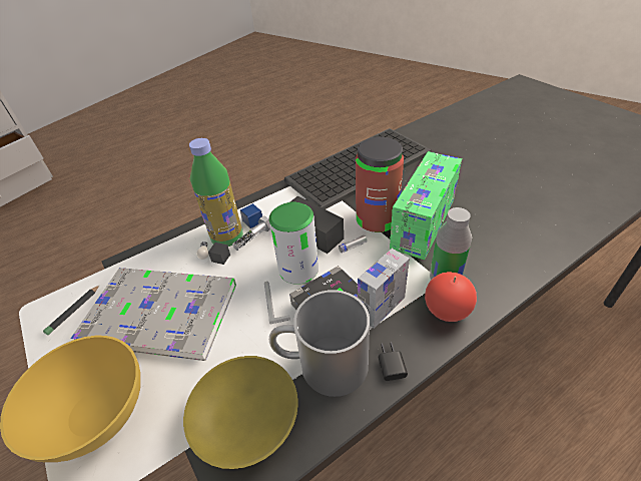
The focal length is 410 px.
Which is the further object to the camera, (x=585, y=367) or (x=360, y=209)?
(x=585, y=367)

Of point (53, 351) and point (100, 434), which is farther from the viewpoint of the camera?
point (53, 351)

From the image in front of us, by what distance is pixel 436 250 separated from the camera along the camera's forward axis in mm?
612

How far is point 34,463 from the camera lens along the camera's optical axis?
108.2 cm

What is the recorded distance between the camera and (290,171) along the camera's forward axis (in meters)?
1.98

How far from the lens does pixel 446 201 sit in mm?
712

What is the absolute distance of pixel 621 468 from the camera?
38.92 inches

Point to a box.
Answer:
[384, 286]

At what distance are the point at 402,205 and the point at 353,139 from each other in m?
1.58

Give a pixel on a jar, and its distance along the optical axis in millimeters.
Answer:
[378, 182], 662 millimeters

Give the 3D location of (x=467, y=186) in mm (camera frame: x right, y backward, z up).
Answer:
(292, -824, 107)

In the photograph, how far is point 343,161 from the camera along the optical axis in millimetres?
885

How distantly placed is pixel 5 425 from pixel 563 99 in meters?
1.28

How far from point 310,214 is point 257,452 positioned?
31.3 centimetres

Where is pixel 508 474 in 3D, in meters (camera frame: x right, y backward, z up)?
(0.451, -0.994, -0.562)

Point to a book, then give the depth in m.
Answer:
(160,312), 0.622 m

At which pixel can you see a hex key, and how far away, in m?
(270, 307), 0.629 m

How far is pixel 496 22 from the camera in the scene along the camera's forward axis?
7.959ft

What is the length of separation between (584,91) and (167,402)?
2721mm

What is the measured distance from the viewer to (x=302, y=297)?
614 millimetres

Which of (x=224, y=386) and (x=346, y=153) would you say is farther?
(x=346, y=153)
